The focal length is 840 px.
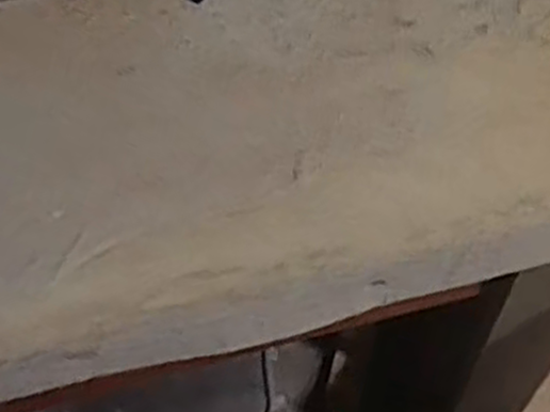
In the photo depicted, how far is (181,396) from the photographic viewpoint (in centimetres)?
115.6

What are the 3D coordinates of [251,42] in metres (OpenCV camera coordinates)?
(-0.019, -0.132, 0.681)

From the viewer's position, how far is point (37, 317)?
581 millimetres

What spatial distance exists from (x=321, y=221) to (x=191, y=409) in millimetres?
634

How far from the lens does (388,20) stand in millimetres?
684

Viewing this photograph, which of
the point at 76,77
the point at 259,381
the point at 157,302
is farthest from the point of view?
the point at 259,381

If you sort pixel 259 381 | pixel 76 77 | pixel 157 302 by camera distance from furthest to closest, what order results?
1. pixel 259 381
2. pixel 76 77
3. pixel 157 302

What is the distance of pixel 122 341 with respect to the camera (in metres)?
0.586

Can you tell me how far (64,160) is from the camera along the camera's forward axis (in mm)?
628

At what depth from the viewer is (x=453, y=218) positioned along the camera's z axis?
61.1 cm

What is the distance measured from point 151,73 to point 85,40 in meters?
0.065

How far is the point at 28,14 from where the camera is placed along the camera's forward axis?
0.697 metres

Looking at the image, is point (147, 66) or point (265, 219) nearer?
point (265, 219)

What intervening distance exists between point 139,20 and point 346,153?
21.0cm

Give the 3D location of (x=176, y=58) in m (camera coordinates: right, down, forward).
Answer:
(-0.078, -0.118, 0.676)

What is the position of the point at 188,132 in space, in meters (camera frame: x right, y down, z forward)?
(-0.065, -0.055, 0.636)

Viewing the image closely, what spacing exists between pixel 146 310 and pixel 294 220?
119 millimetres

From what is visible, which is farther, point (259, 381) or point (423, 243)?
point (259, 381)

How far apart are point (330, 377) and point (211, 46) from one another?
0.590 m

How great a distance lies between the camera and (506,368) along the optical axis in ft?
3.255

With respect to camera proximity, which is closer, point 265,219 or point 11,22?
point 265,219

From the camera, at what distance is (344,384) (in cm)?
113.2

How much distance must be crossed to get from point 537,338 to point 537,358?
3.1 cm
